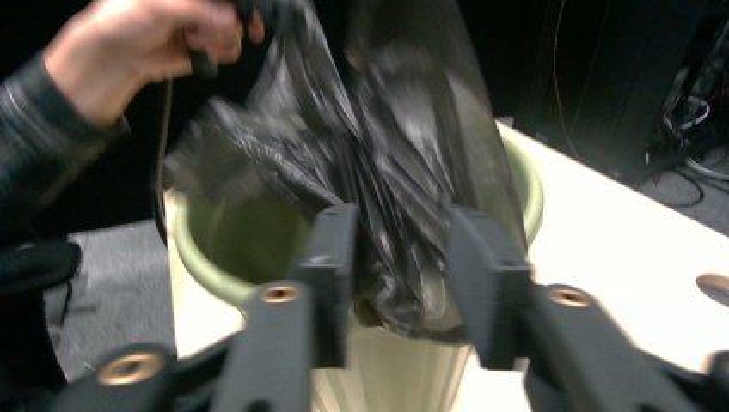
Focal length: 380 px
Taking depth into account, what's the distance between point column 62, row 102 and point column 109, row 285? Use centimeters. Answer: 131.3 centimeters
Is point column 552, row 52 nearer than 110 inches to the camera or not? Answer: yes
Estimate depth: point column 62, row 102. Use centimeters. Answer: 31.5 centimeters
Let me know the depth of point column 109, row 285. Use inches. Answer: 53.8 inches
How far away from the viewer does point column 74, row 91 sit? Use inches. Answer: 12.4 inches
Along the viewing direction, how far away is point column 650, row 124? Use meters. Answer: 1.401 meters
